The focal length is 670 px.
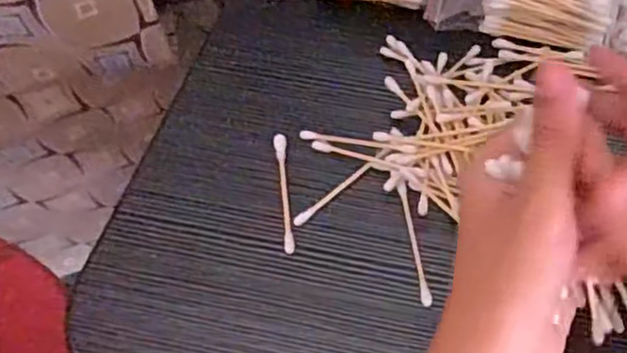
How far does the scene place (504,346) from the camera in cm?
23.0

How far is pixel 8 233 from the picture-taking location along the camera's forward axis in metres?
0.755

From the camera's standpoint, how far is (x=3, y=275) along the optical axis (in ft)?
1.408

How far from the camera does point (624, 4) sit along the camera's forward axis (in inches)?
13.73

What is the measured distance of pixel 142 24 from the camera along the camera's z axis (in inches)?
21.34

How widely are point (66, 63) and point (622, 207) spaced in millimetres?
476

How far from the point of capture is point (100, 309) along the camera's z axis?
352 mm

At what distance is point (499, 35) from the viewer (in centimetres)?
38.0

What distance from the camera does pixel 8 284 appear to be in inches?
16.73

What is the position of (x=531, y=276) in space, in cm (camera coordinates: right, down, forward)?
(7.7, 3.5, 22.5)

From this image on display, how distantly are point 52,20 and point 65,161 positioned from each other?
216mm

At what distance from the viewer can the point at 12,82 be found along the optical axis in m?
0.586

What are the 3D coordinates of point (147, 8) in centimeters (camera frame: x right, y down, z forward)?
(-11.7, -12.7, 53.2)

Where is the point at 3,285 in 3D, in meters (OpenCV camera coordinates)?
(-0.163, 0.059, 0.422)
